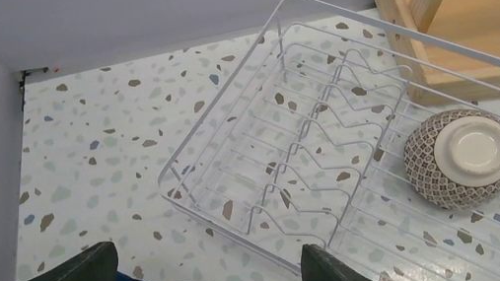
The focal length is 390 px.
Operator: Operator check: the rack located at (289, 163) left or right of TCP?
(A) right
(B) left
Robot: A
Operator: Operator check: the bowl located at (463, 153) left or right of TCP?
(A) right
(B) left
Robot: A
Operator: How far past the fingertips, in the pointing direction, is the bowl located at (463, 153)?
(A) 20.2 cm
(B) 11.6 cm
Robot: A
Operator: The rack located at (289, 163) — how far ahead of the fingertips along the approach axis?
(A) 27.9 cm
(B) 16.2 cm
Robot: A
